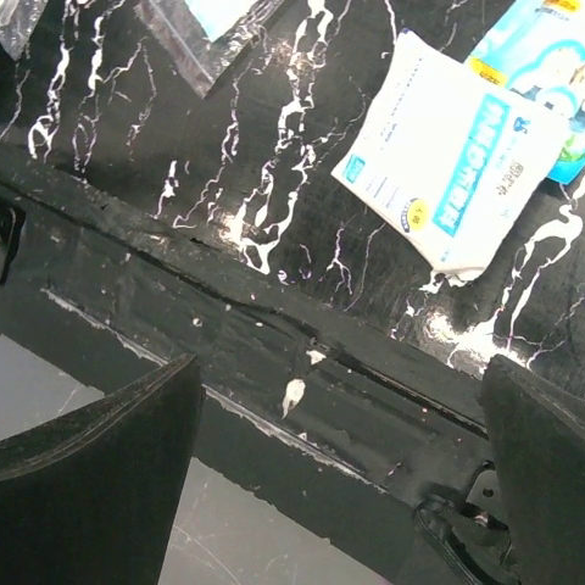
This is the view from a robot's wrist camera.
If the arm was aimed at the blue-white packet at [560, 51] but stopped at the white packet at [451, 157], on which side of its target did it miss, left or right?
a) left
b) right

a) left

Using top-left origin pixel coordinates, which of the blue-white packet at [560, 51] or the white packet at [451, 157] has the minimum vertical coordinate?
a) the white packet
b) the blue-white packet

b) the blue-white packet

Suppose the wrist-camera picture is spun 180 degrees. Of the white packet at [451, 157] or the blue-white packet at [560, 51], which ends up closer to the image's bottom?
a) the white packet
b) the blue-white packet

b) the blue-white packet

